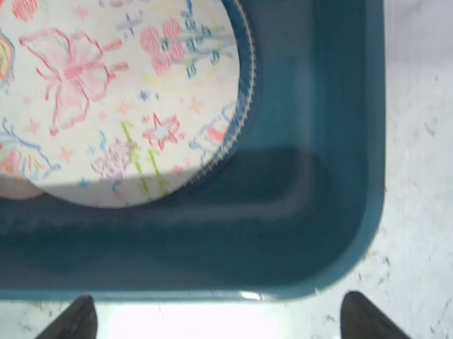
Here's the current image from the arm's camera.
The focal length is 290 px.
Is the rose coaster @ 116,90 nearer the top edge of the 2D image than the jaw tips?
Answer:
Yes.
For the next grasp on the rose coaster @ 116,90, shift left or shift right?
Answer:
Left.
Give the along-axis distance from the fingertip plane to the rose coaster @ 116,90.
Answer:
0.135 metres.
